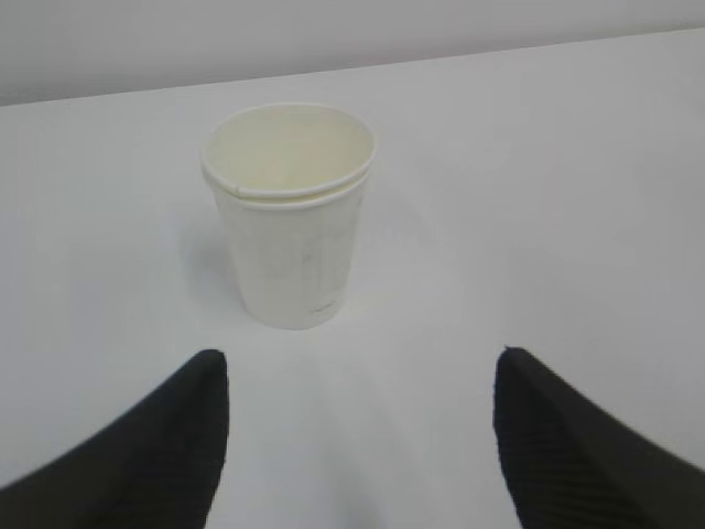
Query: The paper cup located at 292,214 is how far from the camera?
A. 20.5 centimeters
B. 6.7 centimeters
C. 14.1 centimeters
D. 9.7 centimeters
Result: A.
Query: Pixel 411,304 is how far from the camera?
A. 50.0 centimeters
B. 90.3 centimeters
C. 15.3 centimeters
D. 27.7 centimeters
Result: D.
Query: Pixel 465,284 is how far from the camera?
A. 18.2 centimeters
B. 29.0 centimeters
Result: B.
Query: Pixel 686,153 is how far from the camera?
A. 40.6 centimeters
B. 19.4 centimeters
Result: A.
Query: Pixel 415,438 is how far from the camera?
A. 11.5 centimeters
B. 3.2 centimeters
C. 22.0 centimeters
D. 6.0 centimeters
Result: C.
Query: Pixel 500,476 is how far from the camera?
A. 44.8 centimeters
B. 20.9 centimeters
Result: B.
